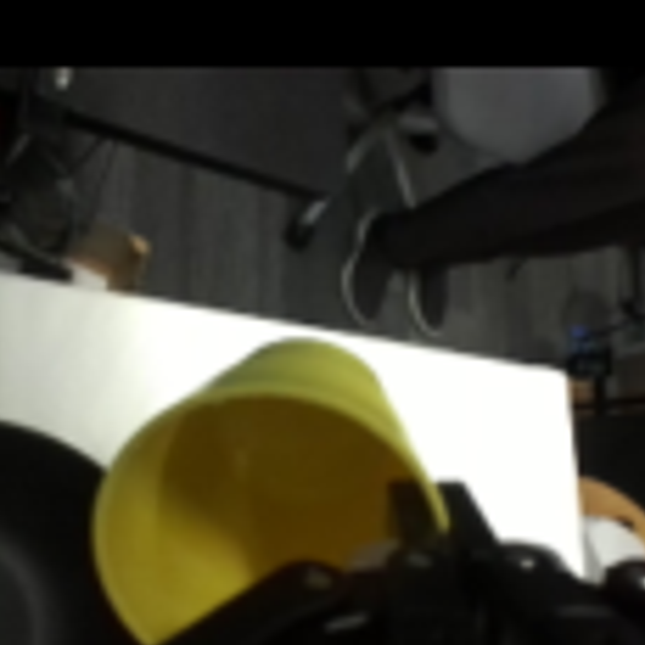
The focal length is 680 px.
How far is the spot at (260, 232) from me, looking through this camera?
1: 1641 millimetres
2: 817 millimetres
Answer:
1: 1641 millimetres
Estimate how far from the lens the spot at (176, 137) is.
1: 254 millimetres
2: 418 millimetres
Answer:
2: 418 millimetres
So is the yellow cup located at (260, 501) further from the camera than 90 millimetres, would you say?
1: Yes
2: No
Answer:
1: Yes
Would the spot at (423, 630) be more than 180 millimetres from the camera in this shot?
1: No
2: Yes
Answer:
1: No
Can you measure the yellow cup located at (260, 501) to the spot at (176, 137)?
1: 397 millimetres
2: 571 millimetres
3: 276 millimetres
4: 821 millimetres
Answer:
3: 276 millimetres
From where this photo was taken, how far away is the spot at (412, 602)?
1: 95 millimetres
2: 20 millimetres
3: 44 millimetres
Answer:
1: 95 millimetres
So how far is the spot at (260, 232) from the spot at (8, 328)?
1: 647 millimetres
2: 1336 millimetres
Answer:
2: 1336 millimetres
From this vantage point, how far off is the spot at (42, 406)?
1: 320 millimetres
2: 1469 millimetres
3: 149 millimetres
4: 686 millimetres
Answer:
1: 320 millimetres
